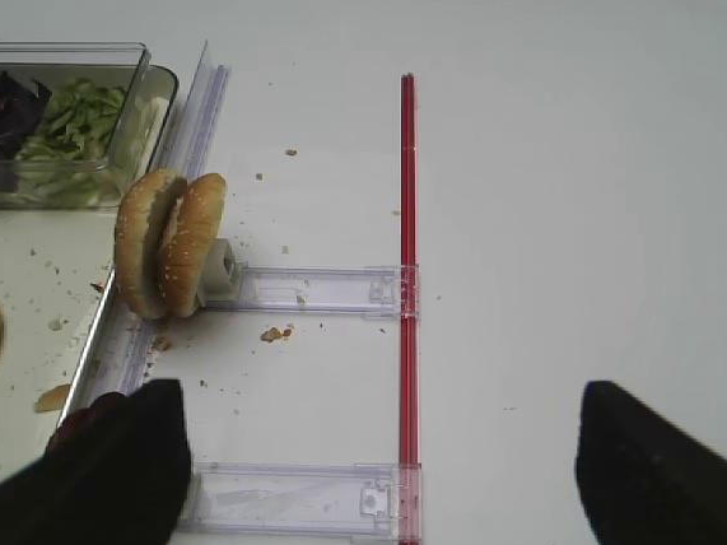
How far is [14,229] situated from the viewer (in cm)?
44.2

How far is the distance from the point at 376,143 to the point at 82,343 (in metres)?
0.26

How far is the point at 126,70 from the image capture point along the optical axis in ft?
1.60

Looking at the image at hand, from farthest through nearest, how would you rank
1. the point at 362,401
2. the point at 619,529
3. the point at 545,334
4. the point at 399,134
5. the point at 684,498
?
the point at 399,134 → the point at 545,334 → the point at 362,401 → the point at 619,529 → the point at 684,498

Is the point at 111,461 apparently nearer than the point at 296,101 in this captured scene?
Yes

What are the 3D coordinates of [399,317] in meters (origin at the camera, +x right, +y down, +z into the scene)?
(0.023, 0.029, 0.397)

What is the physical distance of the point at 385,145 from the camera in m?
0.49

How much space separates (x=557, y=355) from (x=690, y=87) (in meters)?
0.30

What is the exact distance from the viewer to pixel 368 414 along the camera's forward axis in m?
0.36

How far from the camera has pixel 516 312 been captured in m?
0.40

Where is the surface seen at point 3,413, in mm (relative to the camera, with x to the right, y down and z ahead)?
(-202, 79, 361)

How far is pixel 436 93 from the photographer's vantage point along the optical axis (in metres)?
0.53

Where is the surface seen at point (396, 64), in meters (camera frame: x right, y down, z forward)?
(0.030, -0.187, 0.553)

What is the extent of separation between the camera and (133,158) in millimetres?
464

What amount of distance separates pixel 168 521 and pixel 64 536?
0.04 m

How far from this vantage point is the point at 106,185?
44.6 cm

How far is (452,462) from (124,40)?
477 mm

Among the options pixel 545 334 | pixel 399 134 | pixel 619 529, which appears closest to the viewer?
pixel 619 529

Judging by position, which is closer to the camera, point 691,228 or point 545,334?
point 545,334

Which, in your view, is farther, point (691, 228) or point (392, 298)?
point (691, 228)

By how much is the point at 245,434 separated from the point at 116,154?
0.736 feet

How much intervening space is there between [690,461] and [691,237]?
1.295ft

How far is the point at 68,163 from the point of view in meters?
0.43
